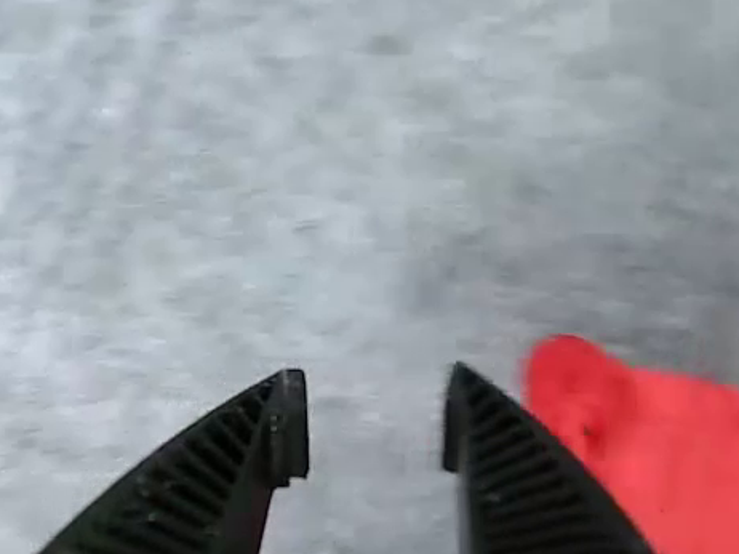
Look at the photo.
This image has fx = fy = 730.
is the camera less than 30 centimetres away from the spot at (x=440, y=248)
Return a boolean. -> true
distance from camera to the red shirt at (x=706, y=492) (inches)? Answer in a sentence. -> The red shirt at (x=706, y=492) sits 6.6 inches from the camera.
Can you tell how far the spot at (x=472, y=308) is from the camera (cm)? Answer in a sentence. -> Seen from the camera, the spot at (x=472, y=308) lies at a depth of 17.9 centimetres.
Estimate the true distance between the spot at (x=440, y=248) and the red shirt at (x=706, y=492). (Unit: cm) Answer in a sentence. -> The distance from the spot at (x=440, y=248) to the red shirt at (x=706, y=492) is 8.1 centimetres.
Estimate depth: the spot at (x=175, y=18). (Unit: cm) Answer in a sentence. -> The spot at (x=175, y=18) is at a depth of 15.5 centimetres.
